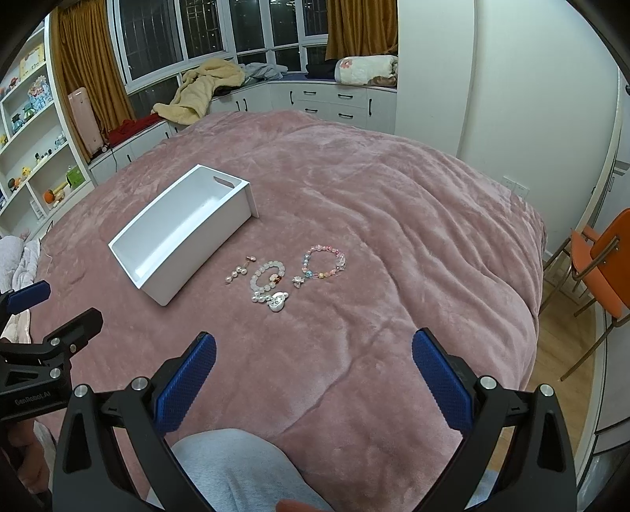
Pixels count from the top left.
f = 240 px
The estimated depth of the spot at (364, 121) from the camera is 1583 millimetres.
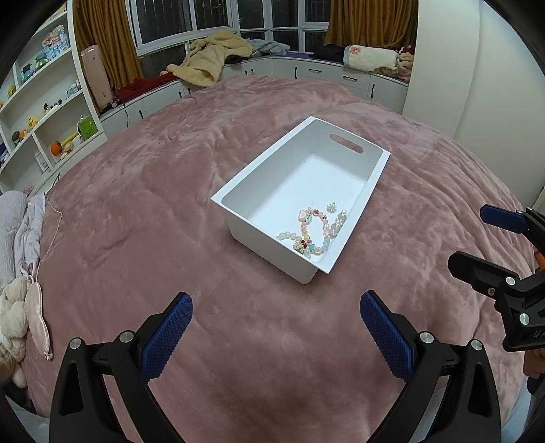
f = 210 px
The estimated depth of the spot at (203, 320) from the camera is 282 millimetres.
